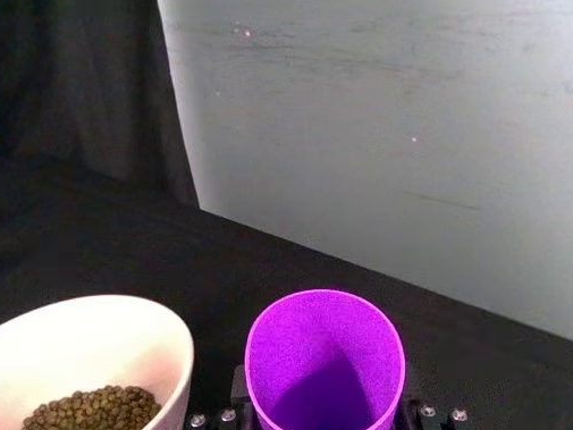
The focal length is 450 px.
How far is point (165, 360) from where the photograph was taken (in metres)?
0.28

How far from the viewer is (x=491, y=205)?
64.2 centimetres

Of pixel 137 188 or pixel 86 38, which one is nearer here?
pixel 137 188

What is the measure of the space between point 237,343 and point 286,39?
551 millimetres

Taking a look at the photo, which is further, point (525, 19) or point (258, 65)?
point (258, 65)

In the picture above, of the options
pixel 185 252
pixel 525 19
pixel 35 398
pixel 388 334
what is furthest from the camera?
pixel 525 19

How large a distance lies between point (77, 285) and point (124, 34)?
1.796 feet

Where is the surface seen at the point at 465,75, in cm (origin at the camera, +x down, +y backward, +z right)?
(-18.7, -59.4, 24.1)

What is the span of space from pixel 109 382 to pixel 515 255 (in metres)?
0.58

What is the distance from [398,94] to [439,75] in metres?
0.07

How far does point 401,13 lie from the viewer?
61.4cm

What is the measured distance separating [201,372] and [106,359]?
2.83 inches

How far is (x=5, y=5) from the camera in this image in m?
0.74

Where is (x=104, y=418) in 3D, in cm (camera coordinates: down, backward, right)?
(12.7, -27.7, -11.3)

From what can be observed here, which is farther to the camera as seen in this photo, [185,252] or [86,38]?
[86,38]

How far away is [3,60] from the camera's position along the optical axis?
77.1 centimetres

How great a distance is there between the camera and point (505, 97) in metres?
0.57

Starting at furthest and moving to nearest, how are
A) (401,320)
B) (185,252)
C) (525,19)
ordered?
(525,19)
(185,252)
(401,320)

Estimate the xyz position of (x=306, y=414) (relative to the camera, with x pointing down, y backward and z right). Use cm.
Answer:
(7.9, -17.6, 0.8)

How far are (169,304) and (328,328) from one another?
10.71 inches

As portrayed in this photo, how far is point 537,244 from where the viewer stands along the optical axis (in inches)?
24.58

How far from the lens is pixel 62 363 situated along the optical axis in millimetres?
285

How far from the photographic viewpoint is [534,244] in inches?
24.62
